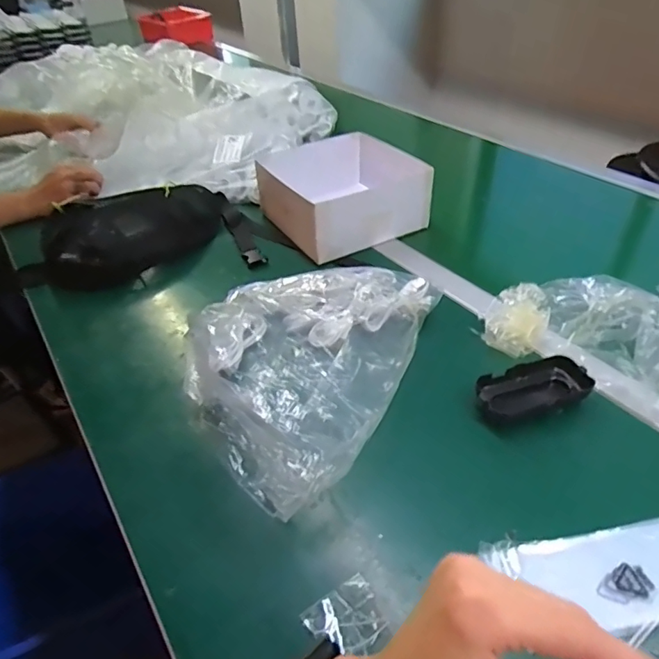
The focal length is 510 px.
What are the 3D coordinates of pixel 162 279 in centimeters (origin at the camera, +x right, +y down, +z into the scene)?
(-25.5, -7.6, 77.5)

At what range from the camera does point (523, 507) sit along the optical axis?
490mm

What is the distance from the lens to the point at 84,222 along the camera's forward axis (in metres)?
0.712

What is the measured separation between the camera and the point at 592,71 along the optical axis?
6.788 feet

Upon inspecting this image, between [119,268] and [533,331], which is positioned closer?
[533,331]

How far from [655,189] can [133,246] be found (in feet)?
4.862

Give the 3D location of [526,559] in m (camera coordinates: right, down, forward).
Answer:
(0.151, 0.176, 0.390)

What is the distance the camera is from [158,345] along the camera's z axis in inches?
24.09

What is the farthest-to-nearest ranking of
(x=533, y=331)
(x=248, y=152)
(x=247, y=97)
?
(x=247, y=97), (x=248, y=152), (x=533, y=331)

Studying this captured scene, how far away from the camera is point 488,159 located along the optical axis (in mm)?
2319

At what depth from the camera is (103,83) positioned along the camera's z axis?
116.8 cm

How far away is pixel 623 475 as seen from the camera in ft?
1.583

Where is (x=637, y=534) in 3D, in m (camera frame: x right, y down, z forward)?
(0.243, 0.162, 0.401)

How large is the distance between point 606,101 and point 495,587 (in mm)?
2424

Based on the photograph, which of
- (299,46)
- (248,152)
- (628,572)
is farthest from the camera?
(299,46)

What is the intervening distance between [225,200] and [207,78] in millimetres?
482

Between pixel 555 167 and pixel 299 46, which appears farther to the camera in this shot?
pixel 555 167

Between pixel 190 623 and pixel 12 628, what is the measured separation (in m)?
1.376

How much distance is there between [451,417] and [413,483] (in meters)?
0.074

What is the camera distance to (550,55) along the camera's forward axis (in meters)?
2.060

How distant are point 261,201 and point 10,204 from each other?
428 mm

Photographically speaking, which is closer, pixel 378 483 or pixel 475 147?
pixel 378 483

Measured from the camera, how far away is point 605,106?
6.948 ft
